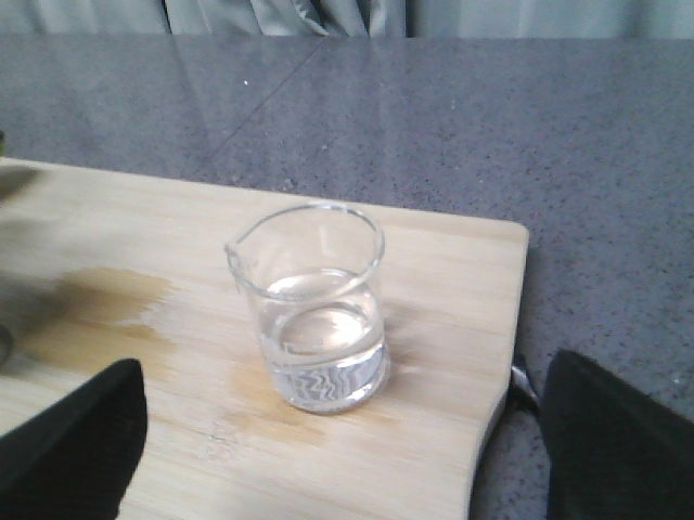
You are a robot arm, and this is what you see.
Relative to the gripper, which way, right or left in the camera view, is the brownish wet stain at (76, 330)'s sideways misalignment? left
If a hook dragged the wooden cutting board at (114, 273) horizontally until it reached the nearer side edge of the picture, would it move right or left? left
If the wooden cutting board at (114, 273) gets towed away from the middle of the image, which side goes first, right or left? left
